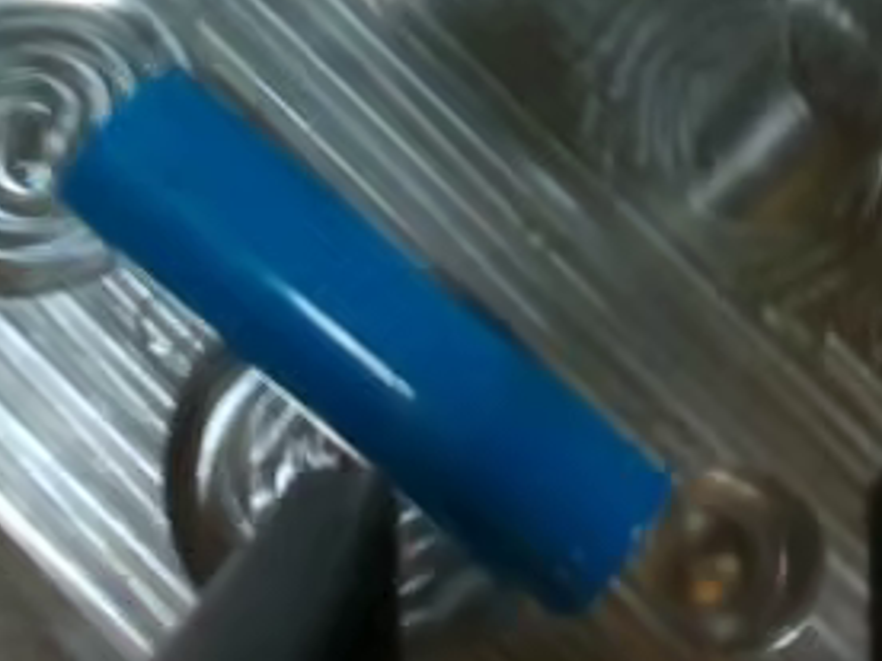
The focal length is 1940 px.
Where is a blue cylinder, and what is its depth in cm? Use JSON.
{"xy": [186, 189], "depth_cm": 18.6}
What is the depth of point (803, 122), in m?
0.179
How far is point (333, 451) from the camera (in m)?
0.202
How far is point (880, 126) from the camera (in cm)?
16.8
